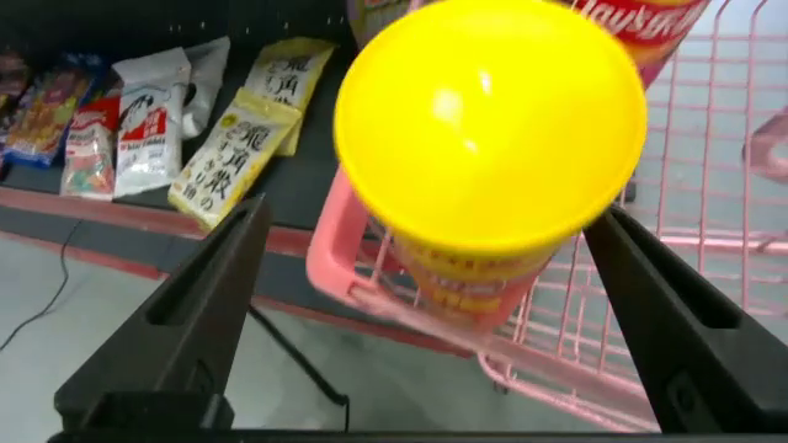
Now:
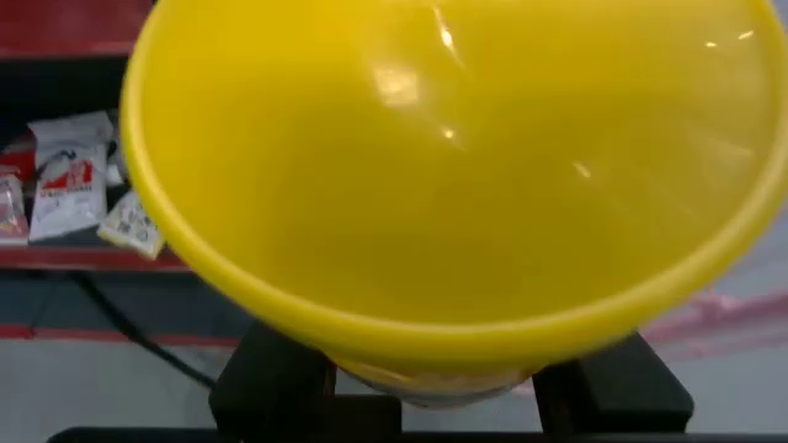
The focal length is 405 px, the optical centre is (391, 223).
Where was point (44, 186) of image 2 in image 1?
[124, 137]
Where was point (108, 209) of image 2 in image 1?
[181, 167]
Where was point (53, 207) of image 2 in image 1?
[131, 161]
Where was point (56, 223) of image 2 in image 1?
[134, 179]
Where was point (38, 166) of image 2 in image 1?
[121, 114]
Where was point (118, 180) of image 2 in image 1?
[194, 132]
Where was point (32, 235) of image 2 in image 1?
[116, 192]
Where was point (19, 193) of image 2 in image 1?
[105, 144]
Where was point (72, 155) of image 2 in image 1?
[149, 101]
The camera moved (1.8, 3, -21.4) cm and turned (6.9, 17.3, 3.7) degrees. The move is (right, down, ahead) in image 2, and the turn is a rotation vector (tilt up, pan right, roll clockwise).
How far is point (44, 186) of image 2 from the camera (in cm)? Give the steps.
In image 1: (124, 137)
Lens distortion: small
Corrected for the turn = (124, 137) rotated by (-6.9, -17.3, -3.7) degrees = (-101, 195)
Disparity in x = -101 - 44 = -145 px
Pixels from centre = -101 - 391 = -492 px
Depth = (focal length * move right - pixels from centre * move ahead) / disparity = (405 * 1.8 - (-492) * (-21.4)) / (-145) = (729 - 10528.8) / (-145) = -9799.8 / (-145) = 67.6 cm
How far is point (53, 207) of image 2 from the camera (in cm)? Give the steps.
In image 1: (131, 161)
Lens distortion: small
Corrected for the turn = (131, 161) rotated by (-6.9, -17.3, -3.7) degrees = (-90, 226)
Disparity in x = -90 - 53 = -143 px
Pixels from centre = -90 - 391 = -481 px
Depth = (focal length * move right - pixels from centre * move ahead) / disparity = (405 * 1.8 - (-481) * (-21.4)) / (-143) = (729 - 10293.4) / (-143) = -9564.4 / (-143) = 66.9 cm
